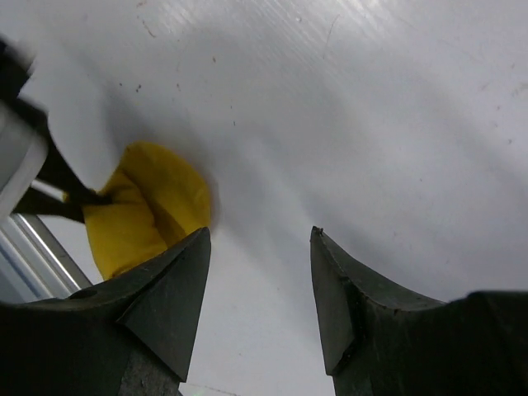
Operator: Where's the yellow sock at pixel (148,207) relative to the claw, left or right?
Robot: left
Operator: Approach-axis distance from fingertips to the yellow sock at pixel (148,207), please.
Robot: around 5.9cm
